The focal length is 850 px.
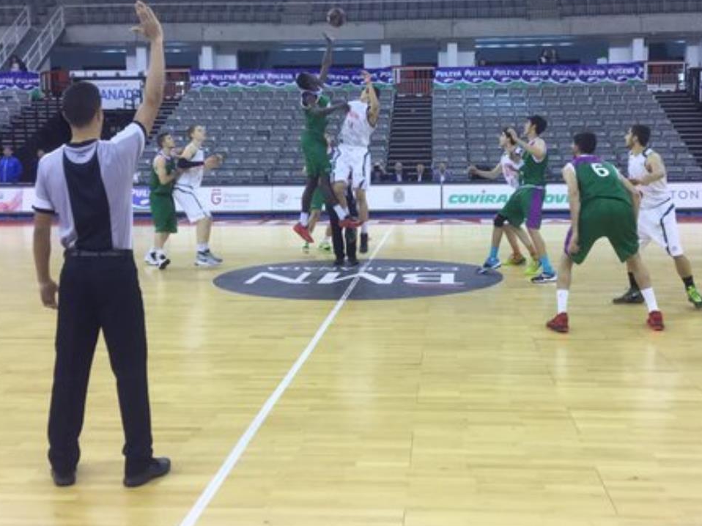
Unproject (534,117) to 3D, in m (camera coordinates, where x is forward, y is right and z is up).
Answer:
(9.80, 2.15, 1.70)

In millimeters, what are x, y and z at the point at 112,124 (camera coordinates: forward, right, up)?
(27381, -7619, 4446)

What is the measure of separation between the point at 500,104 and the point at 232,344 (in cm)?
2053

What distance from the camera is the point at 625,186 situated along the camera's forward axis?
24.5ft

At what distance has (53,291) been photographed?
13.8 feet

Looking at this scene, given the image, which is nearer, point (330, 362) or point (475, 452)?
point (475, 452)

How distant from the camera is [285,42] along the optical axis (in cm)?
3282

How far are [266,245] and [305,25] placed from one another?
2032cm

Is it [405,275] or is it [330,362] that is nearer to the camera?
[330,362]

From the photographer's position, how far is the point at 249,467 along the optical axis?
431cm

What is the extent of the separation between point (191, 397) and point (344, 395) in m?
1.01

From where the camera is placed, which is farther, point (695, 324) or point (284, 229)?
point (284, 229)

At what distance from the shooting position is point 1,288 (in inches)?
415

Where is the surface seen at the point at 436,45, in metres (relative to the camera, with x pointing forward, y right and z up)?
(33.72, 3.42, 8.71)

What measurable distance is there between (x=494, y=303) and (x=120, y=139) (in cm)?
554

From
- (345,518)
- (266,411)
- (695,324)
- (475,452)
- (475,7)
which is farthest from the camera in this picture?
(475,7)

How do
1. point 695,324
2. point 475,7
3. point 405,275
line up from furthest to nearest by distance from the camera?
point 475,7, point 405,275, point 695,324

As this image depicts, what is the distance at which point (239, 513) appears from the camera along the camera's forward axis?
12.2ft

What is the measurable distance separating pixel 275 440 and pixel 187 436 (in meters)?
0.52

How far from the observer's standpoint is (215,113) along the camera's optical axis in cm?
2631

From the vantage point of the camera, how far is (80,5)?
110 ft

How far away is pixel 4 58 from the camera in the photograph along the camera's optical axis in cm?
3209

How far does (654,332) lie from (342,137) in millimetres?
5477
